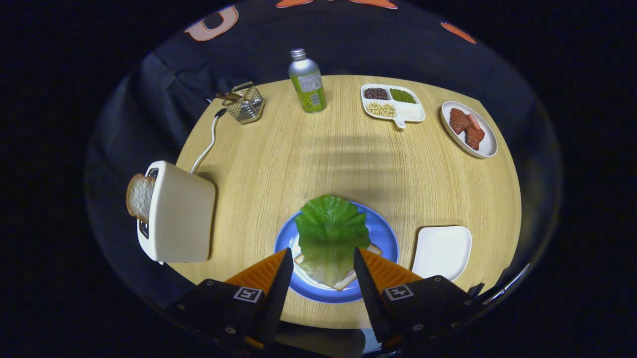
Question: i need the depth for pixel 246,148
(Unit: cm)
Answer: Roughly 36.9cm.

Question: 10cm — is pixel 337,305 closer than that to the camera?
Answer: Nope.

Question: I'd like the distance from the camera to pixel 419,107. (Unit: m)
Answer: Roughly 0.327m.

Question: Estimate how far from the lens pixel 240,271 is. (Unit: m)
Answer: Roughly 0.271m.

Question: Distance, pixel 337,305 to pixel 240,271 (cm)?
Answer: Roughly 21.6cm.

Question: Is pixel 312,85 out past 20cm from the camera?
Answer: Yep.

